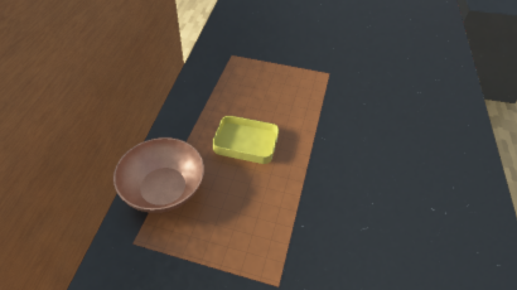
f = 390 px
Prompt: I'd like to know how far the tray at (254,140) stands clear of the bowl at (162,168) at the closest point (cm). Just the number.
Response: 4.8

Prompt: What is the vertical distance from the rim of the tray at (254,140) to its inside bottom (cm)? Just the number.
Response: 1.9

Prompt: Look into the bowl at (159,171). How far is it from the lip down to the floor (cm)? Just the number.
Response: 4.3

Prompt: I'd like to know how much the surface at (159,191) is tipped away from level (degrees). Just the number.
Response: 0

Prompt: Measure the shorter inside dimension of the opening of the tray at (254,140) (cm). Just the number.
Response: 8.4

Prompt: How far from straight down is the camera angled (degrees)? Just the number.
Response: 41

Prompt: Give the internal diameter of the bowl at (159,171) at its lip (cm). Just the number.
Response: 14.6

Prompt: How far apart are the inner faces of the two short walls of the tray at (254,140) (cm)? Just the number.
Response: 11.3

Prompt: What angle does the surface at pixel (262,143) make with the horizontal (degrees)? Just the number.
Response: 0

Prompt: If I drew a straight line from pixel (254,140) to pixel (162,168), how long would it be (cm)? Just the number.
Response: 18.6

